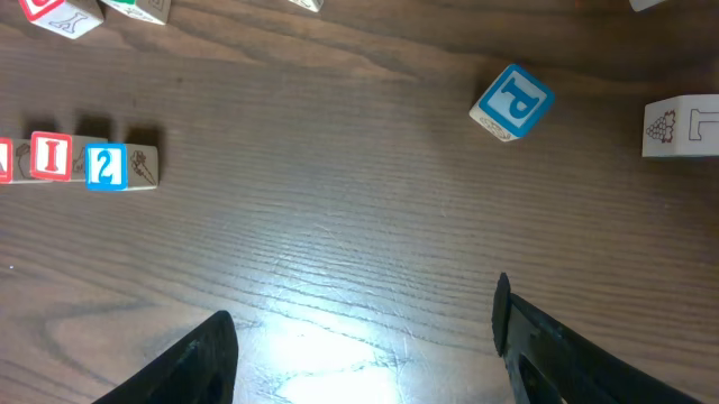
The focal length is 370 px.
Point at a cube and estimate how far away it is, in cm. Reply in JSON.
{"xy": [515, 101], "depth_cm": 19.4}
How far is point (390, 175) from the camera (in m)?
0.237
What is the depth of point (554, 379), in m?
0.069
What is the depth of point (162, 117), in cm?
25.6
